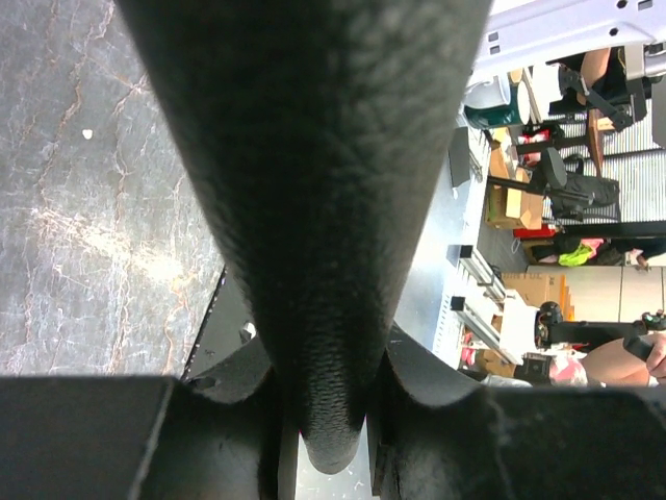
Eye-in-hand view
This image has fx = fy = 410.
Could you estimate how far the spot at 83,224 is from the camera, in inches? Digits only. 11.4
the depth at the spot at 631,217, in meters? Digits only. 3.724
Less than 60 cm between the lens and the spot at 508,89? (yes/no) no
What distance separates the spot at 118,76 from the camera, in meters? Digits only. 0.310
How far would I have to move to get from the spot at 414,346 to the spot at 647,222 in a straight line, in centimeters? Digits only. 452.8
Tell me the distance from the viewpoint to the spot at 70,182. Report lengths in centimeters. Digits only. 28.3
